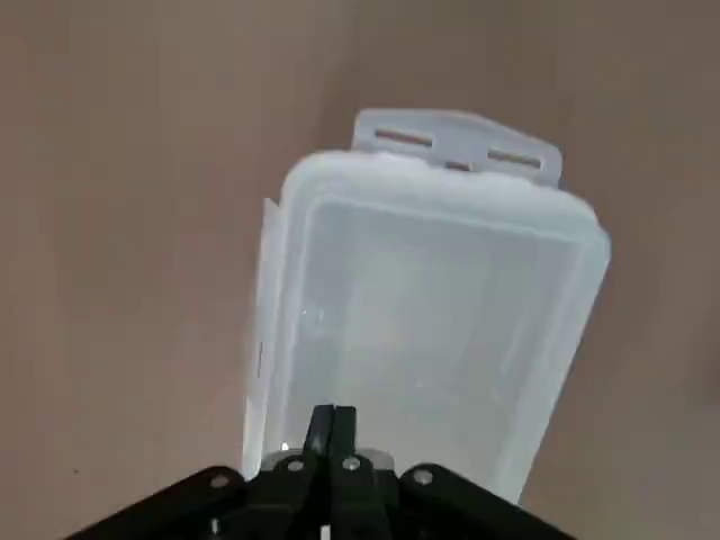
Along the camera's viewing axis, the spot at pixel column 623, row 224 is 31.3 centimetres out.
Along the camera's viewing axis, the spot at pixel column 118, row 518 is 9.1 centimetres out.
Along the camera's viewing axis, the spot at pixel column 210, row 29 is 27.3 centimetres out.
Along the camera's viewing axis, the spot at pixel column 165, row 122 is 29.2 centimetres out.
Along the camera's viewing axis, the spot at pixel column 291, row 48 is 27.7 centimetres out.
